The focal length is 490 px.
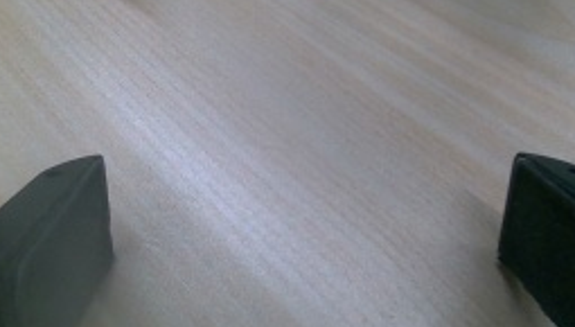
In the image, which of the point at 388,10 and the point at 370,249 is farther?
the point at 388,10

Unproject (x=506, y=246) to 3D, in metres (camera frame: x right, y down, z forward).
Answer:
(0.045, 0.017, 0.103)

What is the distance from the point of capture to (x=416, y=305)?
0.100 meters

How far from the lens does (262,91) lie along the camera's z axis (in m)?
0.123

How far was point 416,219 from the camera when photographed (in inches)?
4.27

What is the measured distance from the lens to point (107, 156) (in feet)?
0.371

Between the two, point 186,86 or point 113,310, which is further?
point 186,86

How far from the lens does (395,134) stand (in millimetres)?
118

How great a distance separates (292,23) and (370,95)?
0.100 feet

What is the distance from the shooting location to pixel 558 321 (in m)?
0.080

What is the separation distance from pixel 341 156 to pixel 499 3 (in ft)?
0.223

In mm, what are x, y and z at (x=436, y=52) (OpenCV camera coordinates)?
(39, -29, 130)

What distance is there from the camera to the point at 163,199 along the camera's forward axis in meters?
0.109

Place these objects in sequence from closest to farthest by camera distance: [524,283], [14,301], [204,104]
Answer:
[14,301]
[524,283]
[204,104]

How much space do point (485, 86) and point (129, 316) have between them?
100 mm

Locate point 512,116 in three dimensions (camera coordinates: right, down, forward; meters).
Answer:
(0.055, -0.012, 0.122)

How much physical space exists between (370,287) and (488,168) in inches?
1.58

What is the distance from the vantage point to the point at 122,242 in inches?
4.09

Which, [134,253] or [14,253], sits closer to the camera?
[14,253]

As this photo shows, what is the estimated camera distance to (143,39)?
0.425 ft

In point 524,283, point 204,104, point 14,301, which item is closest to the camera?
point 14,301

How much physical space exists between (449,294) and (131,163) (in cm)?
7.5

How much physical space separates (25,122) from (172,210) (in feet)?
0.147
